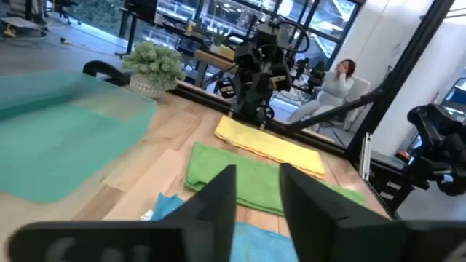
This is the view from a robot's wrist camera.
How much approach distance remains between the fingertips and the blue towel seen at 261,244? Use a full sentence. The along-axis distance from the fingertips to the blue towel seen at 261,244 works out to 0.125 meters.
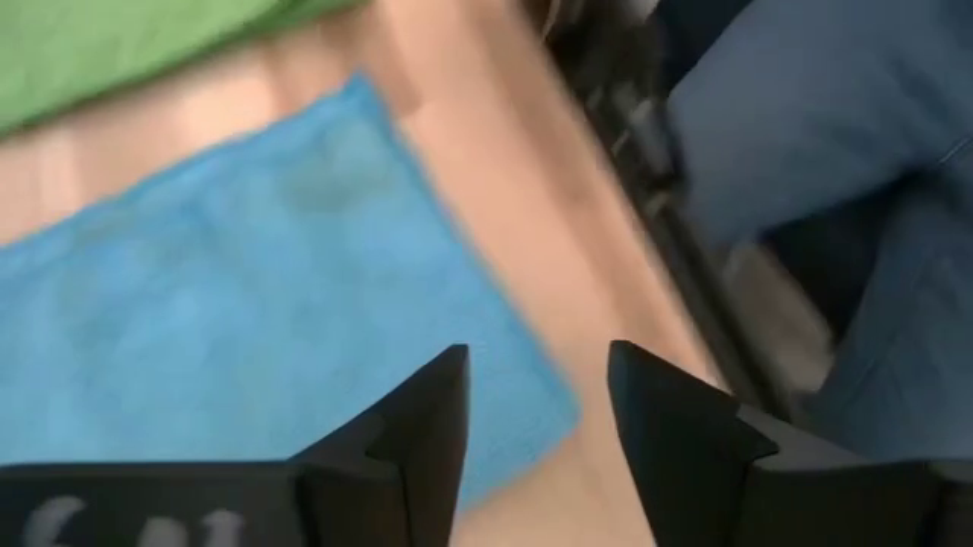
How much approach distance remains between the fingertips and the blue towel seen at 237,298? Use a full sentence. The along-axis distance from the fingertips to the blue towel seen at 237,298 works out to 0.063 meters.
